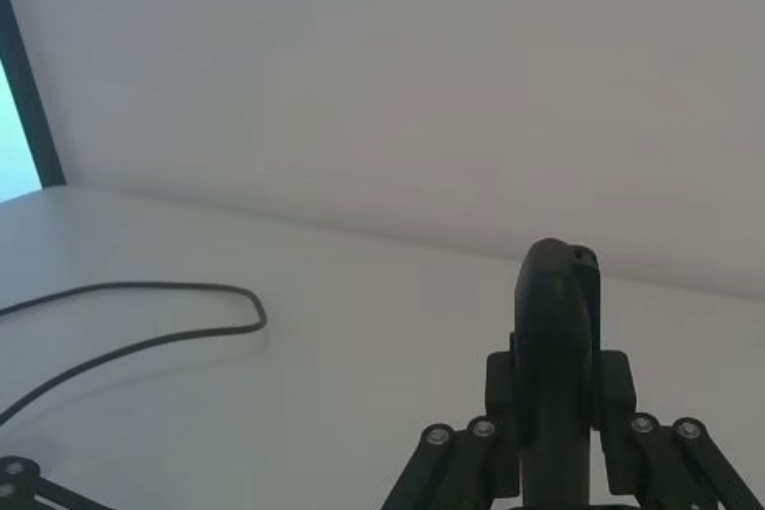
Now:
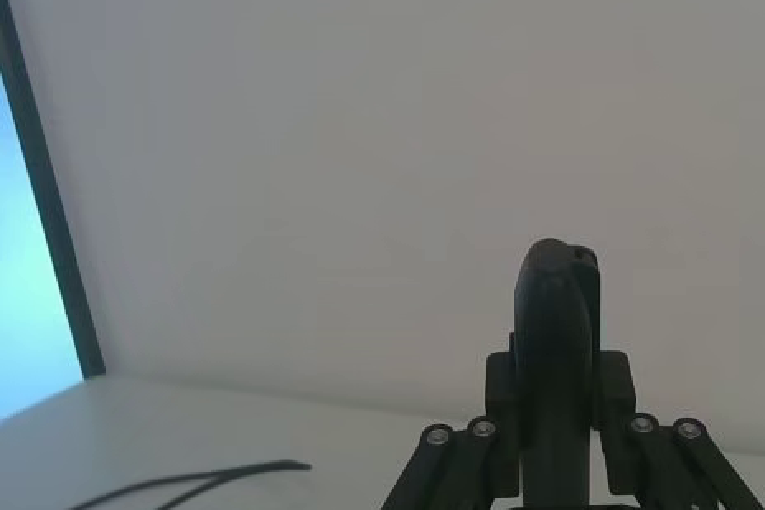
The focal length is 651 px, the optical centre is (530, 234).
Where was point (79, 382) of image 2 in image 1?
[36, 190]
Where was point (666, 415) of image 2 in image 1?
[658, 254]
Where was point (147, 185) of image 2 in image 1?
out of view
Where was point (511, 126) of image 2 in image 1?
out of view
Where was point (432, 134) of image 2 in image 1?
out of view
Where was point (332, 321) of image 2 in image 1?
[310, 135]
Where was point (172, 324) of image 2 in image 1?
[136, 131]
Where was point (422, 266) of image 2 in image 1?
[411, 78]
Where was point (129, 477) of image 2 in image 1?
[90, 277]
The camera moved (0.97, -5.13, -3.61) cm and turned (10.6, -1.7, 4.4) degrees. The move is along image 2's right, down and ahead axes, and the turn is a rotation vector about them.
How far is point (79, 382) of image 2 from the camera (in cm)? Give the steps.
Match in image 1: (36, 190)
Lens distortion: too large to triangulate
Estimated depth ~ 76.0 cm
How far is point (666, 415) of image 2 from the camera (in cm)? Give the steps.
Match in image 1: (658, 254)
Lens distortion: small
Without the rotation = (658, 254) rotated by (-10.6, 1.7, -4.4) degrees = (687, 366)
Parallax in y = 366 - 415 = -49 px
Pixels from centre = 366 - 234 = 132 px
Depth = (focal length * move down - pixels from centre * move ahead) / parallax = (651 * (-5.13) - 132 * (-3.61)) / (-49) = (-3339.63 - (-476.52)) / (-49) = -2863.11 / (-49) = 58.4 cm
